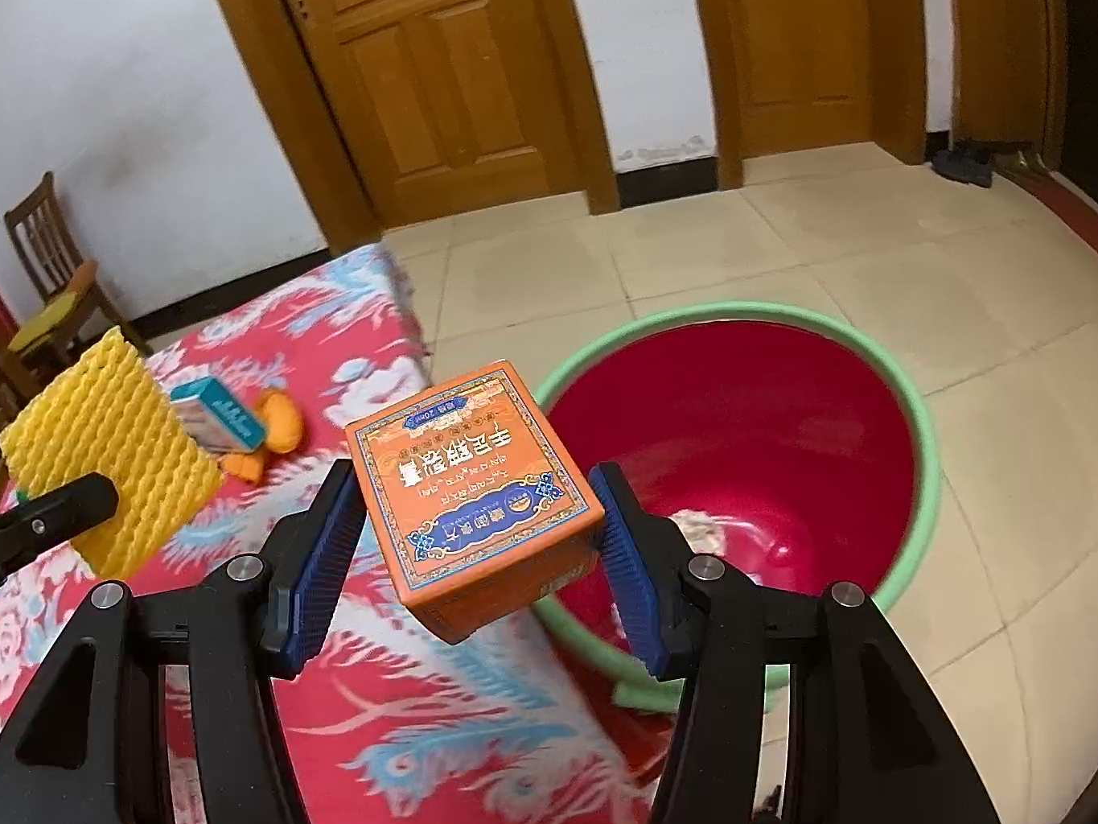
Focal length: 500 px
How broad is the orange carton located at (481, 508)? No need to be exact. Reply in plain English.

I'd put it at 0.04 meters.

What is the depth value of the orange carton located at (481, 508)? No need to be exact. Reply in plain English.

Roughly 0.09 meters from the viewpoint.

